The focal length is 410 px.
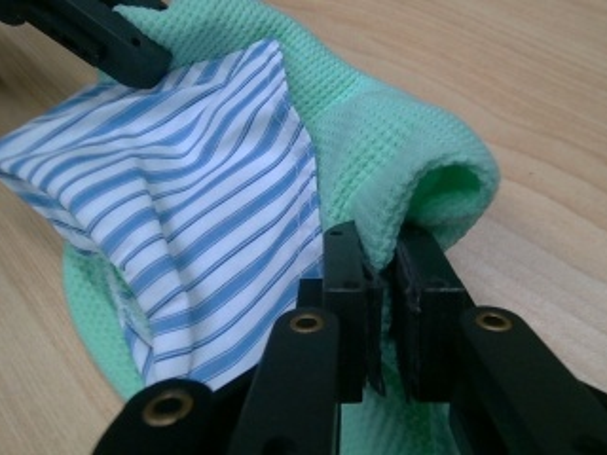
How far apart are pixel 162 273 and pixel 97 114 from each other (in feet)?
0.28

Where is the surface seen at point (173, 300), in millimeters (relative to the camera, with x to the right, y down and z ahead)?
(-32, 18, 106)

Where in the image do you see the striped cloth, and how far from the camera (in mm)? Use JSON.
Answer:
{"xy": [194, 179], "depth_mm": 146}

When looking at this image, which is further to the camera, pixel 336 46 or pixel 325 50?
pixel 336 46

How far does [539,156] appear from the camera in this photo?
0.15 metres

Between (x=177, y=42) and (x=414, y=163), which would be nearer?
(x=414, y=163)

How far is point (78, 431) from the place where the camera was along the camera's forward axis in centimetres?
13.2

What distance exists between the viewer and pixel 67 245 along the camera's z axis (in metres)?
0.16

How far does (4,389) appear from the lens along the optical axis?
14.2 cm

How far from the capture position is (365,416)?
0.274 feet

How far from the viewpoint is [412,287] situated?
0.07 metres

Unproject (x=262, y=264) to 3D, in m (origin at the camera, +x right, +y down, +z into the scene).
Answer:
(-0.011, 0.010, 0.118)

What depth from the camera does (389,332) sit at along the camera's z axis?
0.09 m

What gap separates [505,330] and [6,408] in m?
0.15

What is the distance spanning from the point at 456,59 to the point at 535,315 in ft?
0.38

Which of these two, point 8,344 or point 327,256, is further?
point 8,344

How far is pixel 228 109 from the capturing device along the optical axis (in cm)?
14.9

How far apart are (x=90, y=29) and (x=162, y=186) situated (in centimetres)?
5.8
